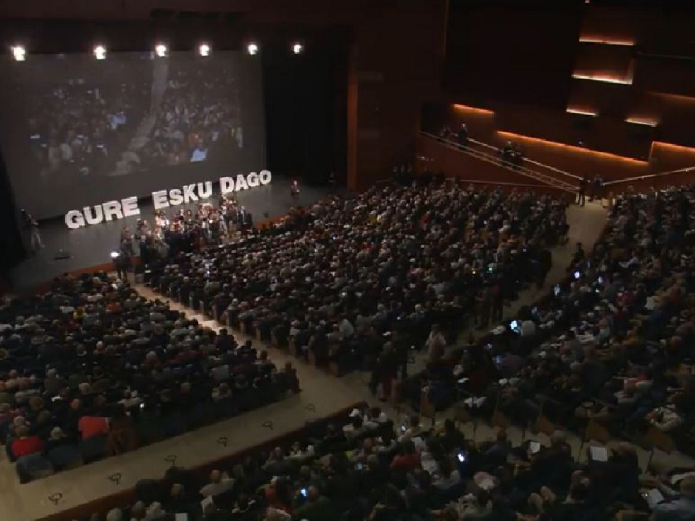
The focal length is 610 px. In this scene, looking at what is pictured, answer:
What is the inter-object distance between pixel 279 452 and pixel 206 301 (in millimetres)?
6399

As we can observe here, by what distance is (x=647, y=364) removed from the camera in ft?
29.0

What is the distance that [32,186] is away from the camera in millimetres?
19052

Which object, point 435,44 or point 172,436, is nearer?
point 172,436

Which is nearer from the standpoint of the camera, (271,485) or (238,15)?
(271,485)

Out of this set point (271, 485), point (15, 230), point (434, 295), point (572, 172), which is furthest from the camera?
point (572, 172)

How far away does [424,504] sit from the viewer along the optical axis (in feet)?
22.3

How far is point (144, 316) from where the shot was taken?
1222 cm

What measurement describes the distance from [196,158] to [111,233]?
4.85 m

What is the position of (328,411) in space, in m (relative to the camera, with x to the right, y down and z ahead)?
(-0.31, 2.49, 10.01)

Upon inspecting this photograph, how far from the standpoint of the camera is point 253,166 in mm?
24259

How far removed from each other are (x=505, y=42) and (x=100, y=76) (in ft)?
48.4

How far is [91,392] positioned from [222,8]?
42.4ft

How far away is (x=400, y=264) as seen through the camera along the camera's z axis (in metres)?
13.6

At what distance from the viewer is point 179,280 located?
14.8 metres

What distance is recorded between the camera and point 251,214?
20389 mm

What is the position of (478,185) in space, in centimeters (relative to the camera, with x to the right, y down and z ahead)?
(488, -281, 2280)

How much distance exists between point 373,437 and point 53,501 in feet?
14.4

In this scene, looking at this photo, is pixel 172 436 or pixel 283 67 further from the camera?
pixel 283 67

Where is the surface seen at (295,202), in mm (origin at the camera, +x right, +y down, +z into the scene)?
(-1898, -2103, 22153)

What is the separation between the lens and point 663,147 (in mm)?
20127

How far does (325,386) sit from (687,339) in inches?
225

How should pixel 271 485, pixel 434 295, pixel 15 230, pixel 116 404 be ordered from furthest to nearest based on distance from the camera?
pixel 15 230
pixel 434 295
pixel 116 404
pixel 271 485
